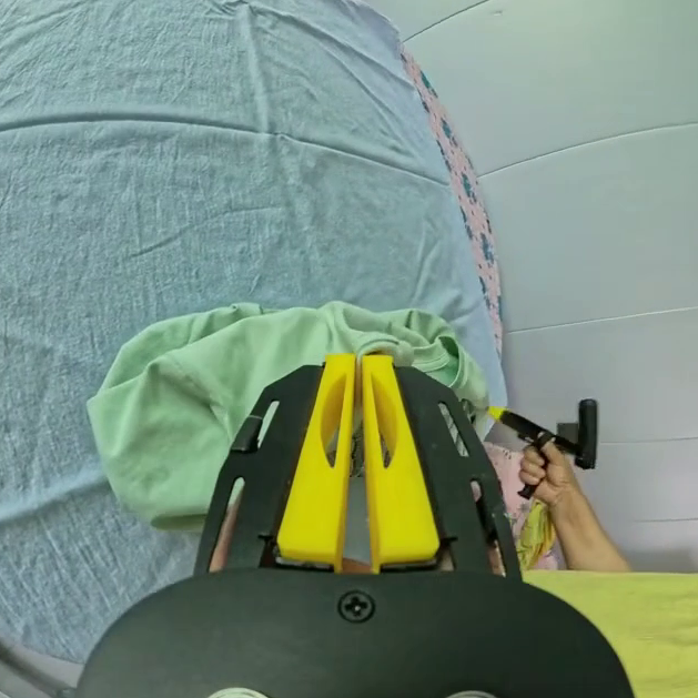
Is point (x=129, y=587) further away from the camera than point (x=273, y=155)?
Answer:
No.
Tell me how far into the scene point (x=422, y=169) sits, measured from the camera. Round it. Write numbers in words.
Answer:
Eighty-five centimetres.
Looking at this photo, what's the depth of point (x=276, y=159)? Round it. Write numbers in words.
Answer:
Forty-seven centimetres.
